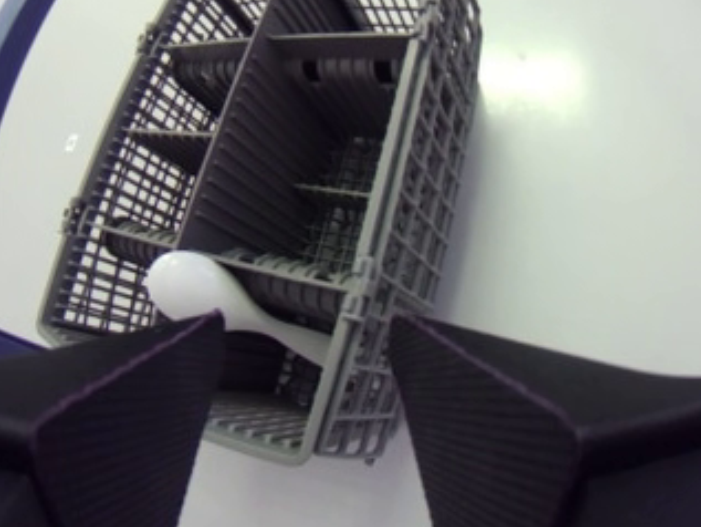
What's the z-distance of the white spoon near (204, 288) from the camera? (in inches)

~7.0 inches

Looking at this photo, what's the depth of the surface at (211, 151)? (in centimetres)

~18.6 centimetres

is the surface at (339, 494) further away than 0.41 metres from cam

no

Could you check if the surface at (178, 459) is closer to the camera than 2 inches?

no

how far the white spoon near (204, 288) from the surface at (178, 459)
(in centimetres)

~10.2 centimetres

